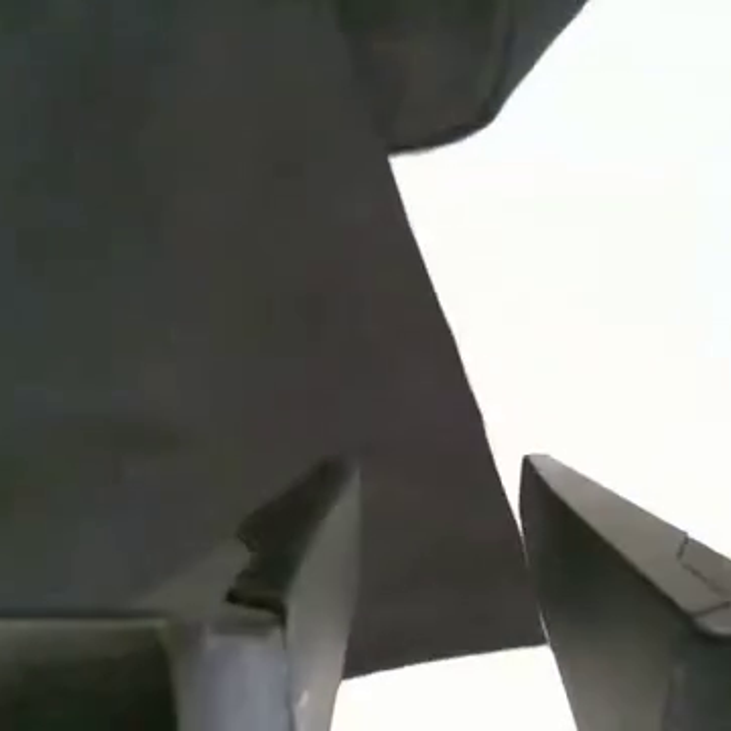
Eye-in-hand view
gripper advance to level with the black garment seen at x=80, y=311: 1.8in
lateral gap from the jaws to the black garment seen at x=80, y=311: 3.0in to the left
Wrist camera up/down from the gripper axis toward the black garment seen at x=80, y=311: Up
